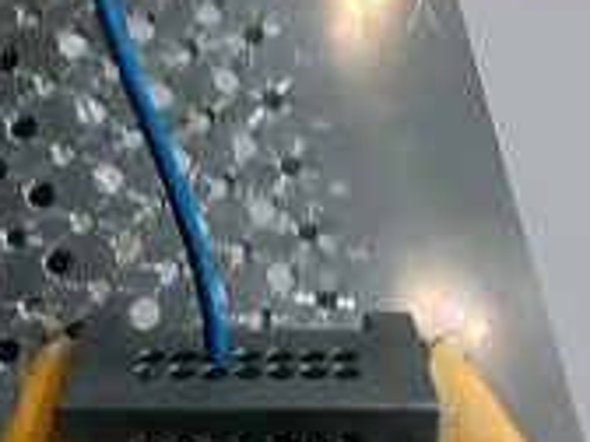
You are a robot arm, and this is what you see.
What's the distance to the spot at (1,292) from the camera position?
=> 285mm
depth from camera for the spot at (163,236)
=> 294mm
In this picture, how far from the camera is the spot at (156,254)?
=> 293mm
